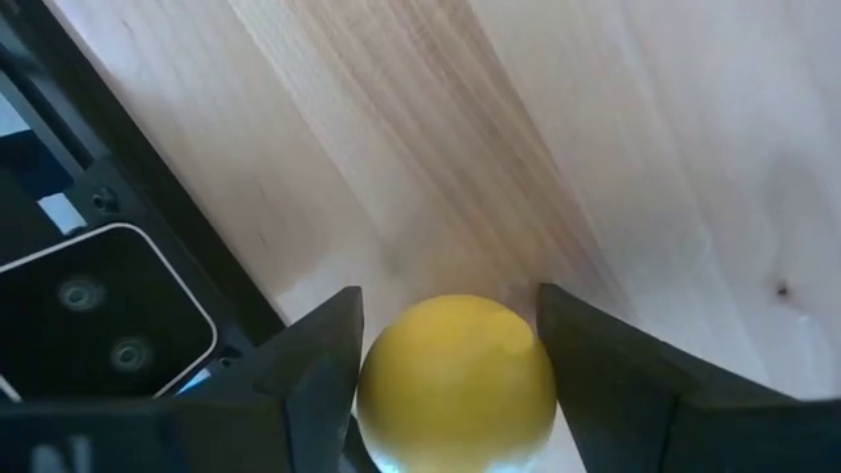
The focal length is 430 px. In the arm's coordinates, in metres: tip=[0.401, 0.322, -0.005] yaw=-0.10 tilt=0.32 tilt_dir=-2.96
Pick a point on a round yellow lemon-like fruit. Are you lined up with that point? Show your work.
Round yellow lemon-like fruit: pixel (457, 381)
Spot straight below the gripper: (463, 310)
Gap right in the picture ~ 0.005 m
Gap up in the picture ~ 0.001 m
Picture right, in the arm's axes = (cos(yaw), sin(yaw)) = (cos(-0.10), sin(-0.10)) = (0.995, -0.100)
Picture up, in the arm's axes = (-sin(yaw), cos(yaw)) = (0.100, 0.995)
Move = gap right * picture right + gap up * picture up = 0.005 * (0.995, -0.100) + 0.001 * (0.100, 0.995) = (0.005, 0.000) m
Target = tip + move = (0.401, 0.322) + (0.005, 0.000) = (0.406, 0.322) m
Length of the move = sqrt(0.005**2 + 0.000**2) = 0.005 m
Lined up (within 0.02 m)? 0.005 < 0.02, so yes
